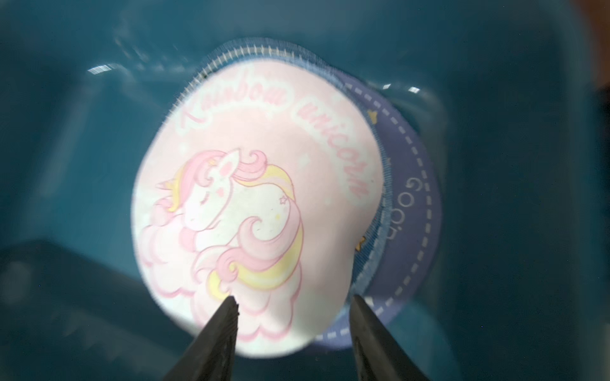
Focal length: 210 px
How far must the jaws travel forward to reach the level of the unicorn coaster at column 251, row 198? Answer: 0.057 meters more.
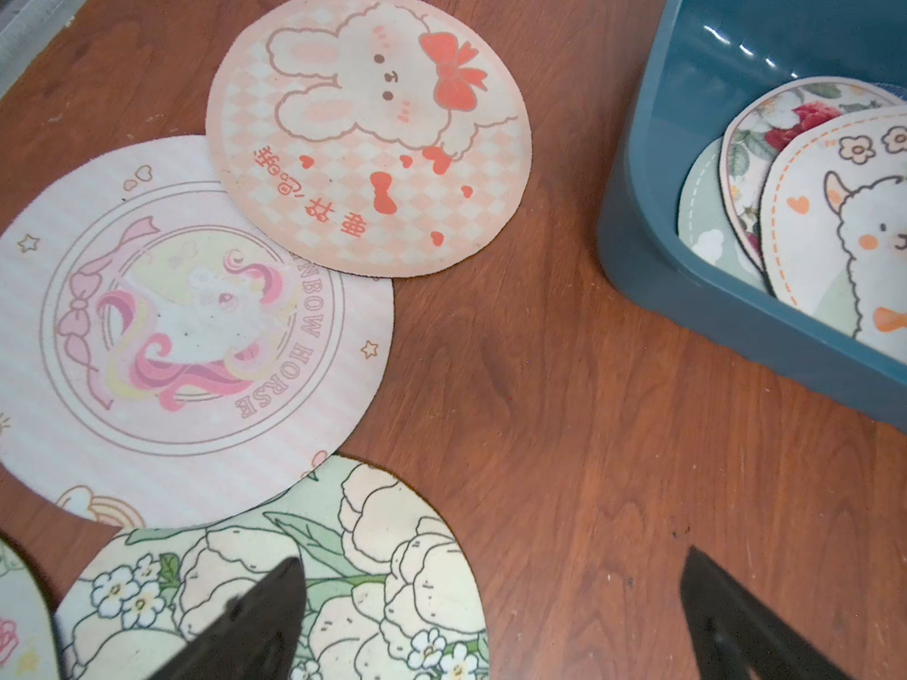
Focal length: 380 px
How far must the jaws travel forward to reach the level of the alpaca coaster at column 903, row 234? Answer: 0.188 meters more.
